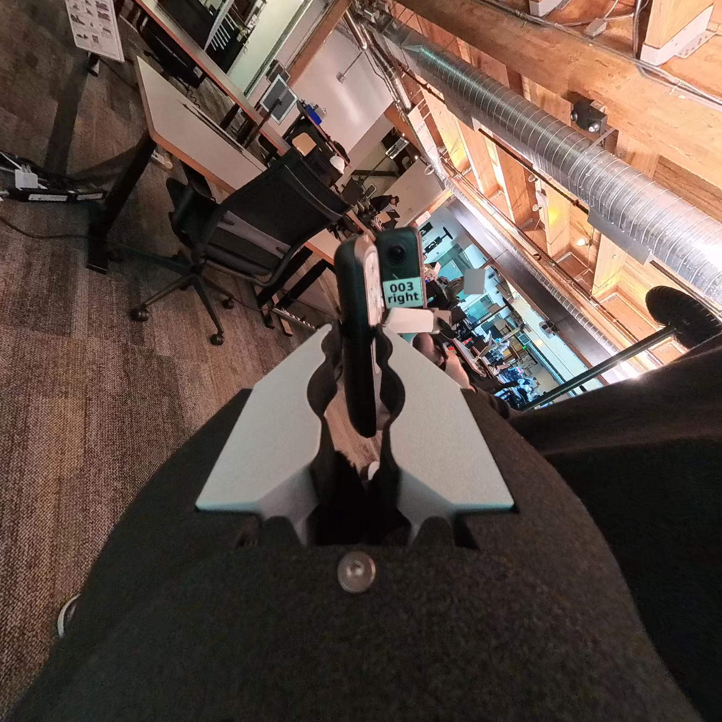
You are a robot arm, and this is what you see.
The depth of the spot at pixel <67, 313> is 1223 millimeters.
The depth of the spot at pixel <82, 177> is 1747 millimeters.
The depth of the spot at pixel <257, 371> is 1893 millimeters.
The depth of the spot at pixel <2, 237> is 1209 millimeters.
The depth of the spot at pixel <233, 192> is 1312 millimeters.
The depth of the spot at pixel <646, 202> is 2357 millimeters.
